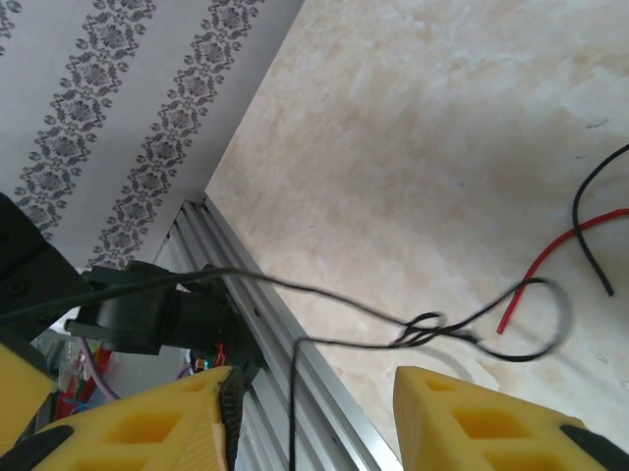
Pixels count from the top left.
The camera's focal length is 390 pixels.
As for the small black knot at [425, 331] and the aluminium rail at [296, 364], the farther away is the aluminium rail.
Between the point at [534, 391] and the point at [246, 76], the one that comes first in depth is the point at [534, 391].
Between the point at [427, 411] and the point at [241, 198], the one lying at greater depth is the point at [241, 198].
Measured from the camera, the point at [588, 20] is 24 cm away.
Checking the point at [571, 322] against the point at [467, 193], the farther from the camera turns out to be the point at [467, 193].
